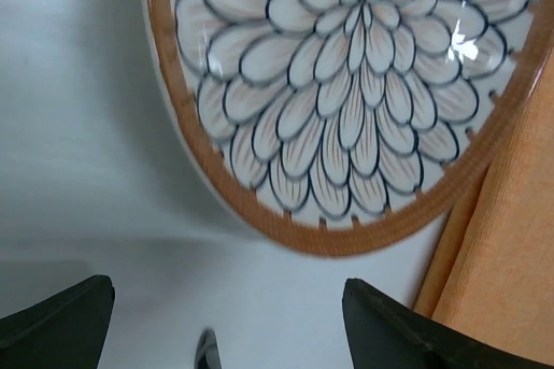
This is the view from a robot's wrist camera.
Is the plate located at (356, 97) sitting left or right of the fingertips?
For the plate located at (356, 97), it's right.
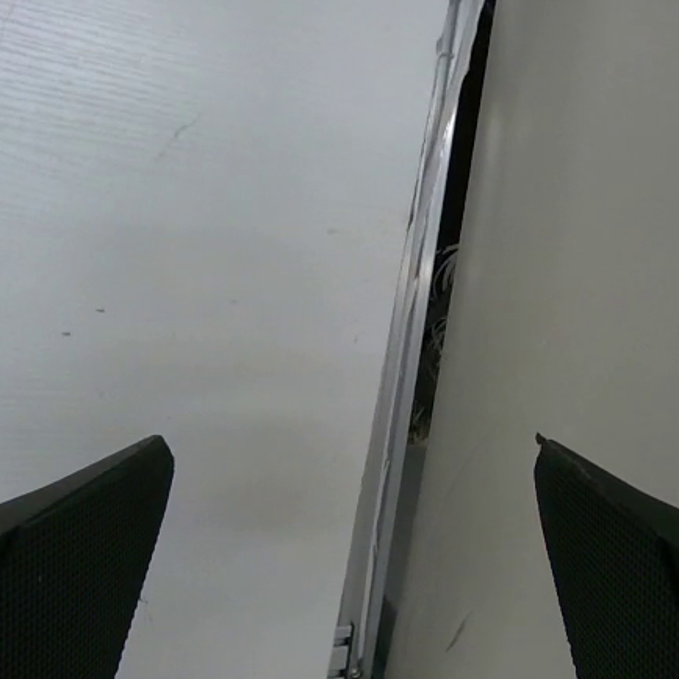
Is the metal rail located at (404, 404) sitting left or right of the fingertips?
For the metal rail located at (404, 404), it's right.
